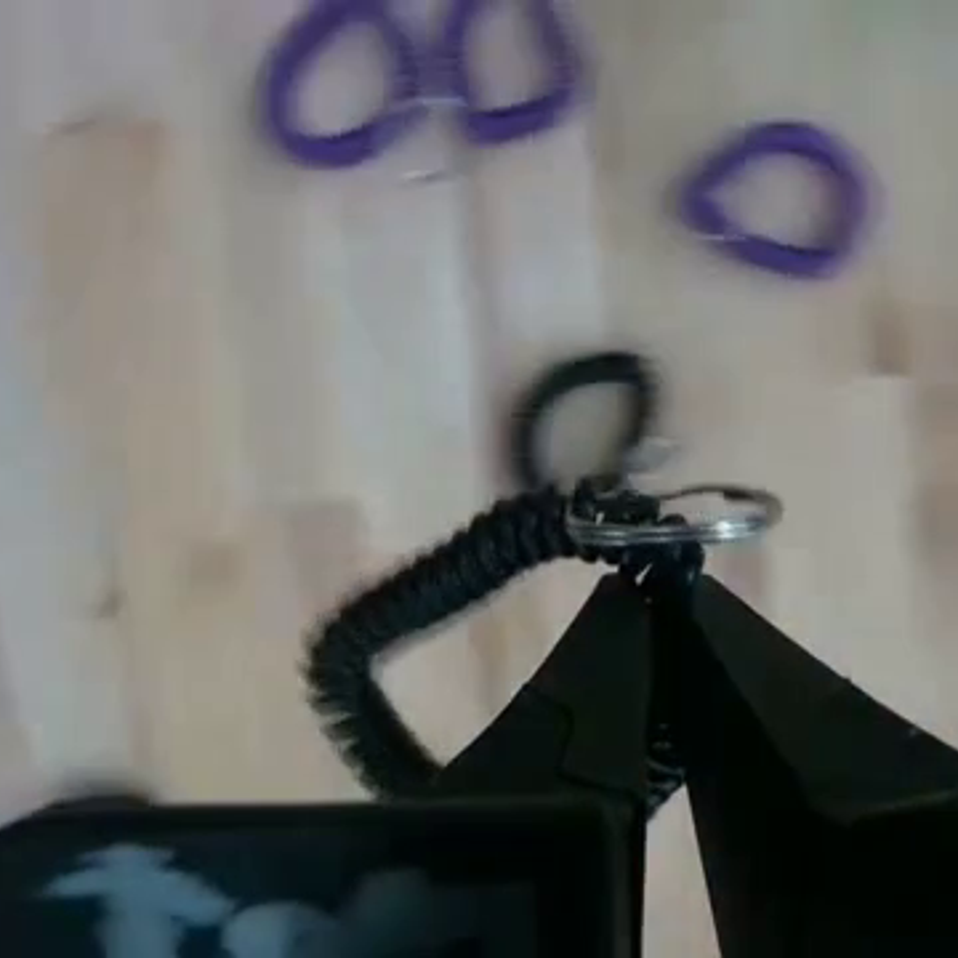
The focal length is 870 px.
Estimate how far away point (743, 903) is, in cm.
7.5
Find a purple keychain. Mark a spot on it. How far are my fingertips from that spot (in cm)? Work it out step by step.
Where the fingertips would meet: pixel (675, 622), depth ≈ 10.9 cm
Purple keychain: pixel (789, 137), depth ≈ 25.2 cm
Ahead = object depth − fingertip depth = 25.2 − 10.9 = 14.3 cm
Right of the fingertips ≈ 4.7 cm
Down from the fingertips ≈ -11.7 cm
Distance = √(ahead² + right² + down²) = √(14.3² + 4.7² + (-11.7)²) = 19.1 cm
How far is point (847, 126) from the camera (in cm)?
25.4
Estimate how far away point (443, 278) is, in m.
0.27
